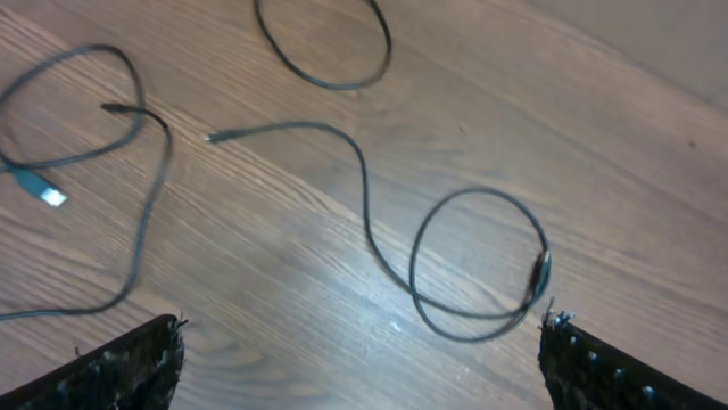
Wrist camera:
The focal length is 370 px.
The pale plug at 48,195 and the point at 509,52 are 52.0 centimeters apart.
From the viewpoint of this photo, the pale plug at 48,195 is 33.1 centimeters away.
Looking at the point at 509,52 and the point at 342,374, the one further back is the point at 509,52.
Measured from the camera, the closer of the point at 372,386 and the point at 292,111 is the point at 372,386.
